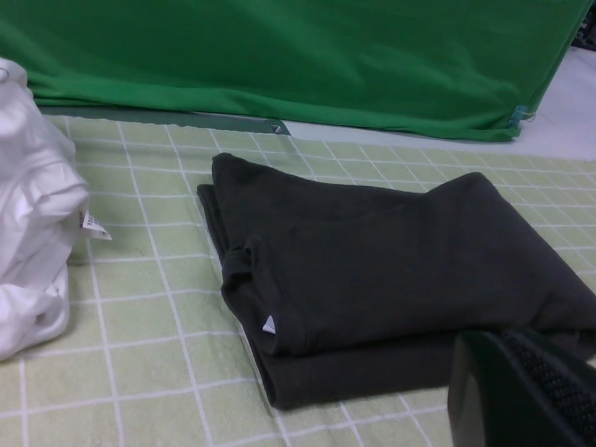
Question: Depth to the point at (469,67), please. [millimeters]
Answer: 729 mm

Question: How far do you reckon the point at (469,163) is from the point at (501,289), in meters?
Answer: 0.295 m

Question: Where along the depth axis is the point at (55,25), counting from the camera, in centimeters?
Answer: 52.9 cm

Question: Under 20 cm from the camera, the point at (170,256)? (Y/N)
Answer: N

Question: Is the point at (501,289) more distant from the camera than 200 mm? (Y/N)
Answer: Y

